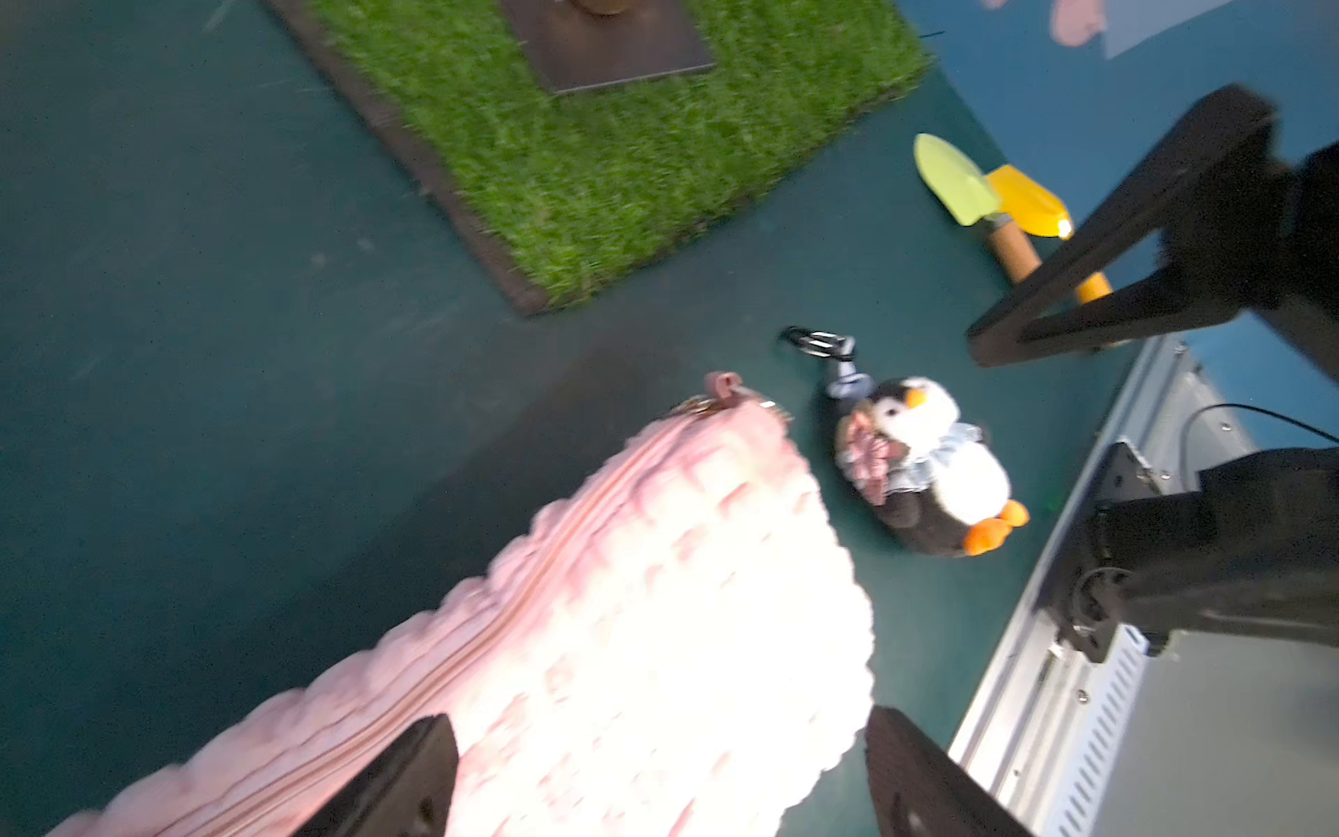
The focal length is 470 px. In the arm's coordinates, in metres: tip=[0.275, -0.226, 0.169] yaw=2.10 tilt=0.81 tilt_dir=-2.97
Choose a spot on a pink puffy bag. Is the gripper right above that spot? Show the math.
Pink puffy bag: at (648, 678)
Where the gripper would land: (588, 663)
Error right in the picture ≈ 0.023 m
Error up in the picture ≈ -0.006 m
Picture right, in the arm's axes = (cos(yaw), sin(yaw)) = (cos(2.10), sin(2.10)) = (-0.505, 0.863)
Picture up, in the arm's axes = (-sin(yaw), cos(yaw)) = (-0.863, -0.505)
Move = error right * picture right + error up * picture up = 0.023 * (-0.505, 0.863) + (-0.006) * (-0.863, -0.505) = (-0.006, 0.023) m
Target = tip + move = (0.275, -0.226) + (-0.006, 0.023) = (0.269, -0.203) m
Length of the move = sqrt((-0.006)^2 + 0.023^2) = 0.024 m
Lined up (within 0.02 m)? 0.024 >= 0.02, so no
